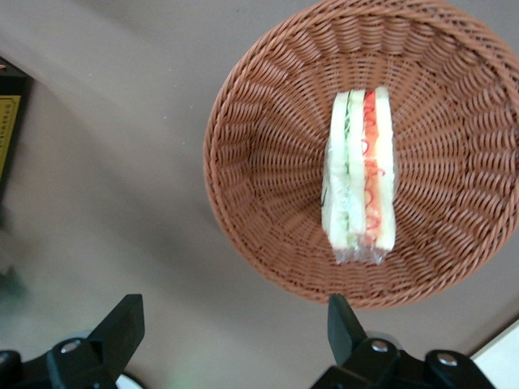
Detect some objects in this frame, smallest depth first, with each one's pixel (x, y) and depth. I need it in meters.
- wrapped sandwich: [358, 224]; 0.232 m
- brown wicker basket: [453, 84]; 0.279 m

